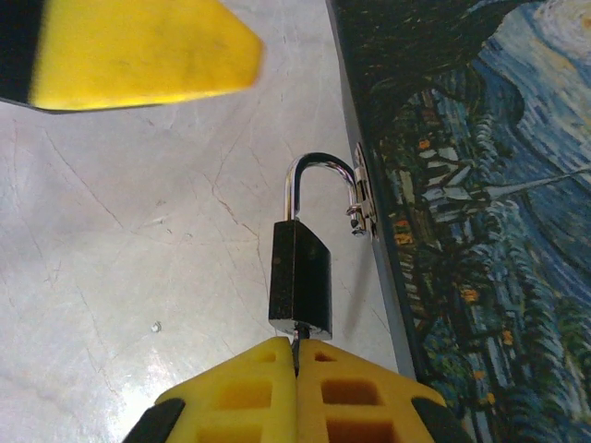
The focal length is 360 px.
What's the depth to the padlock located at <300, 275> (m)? About 0.091m.
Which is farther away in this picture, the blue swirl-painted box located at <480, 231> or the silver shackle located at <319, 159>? the silver shackle
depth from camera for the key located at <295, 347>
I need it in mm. Maybe 83mm.
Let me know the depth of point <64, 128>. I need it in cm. It's roughly 21.1cm from the lens.
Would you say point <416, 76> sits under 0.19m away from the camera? Yes.
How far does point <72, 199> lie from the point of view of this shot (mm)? Approximately 193mm.
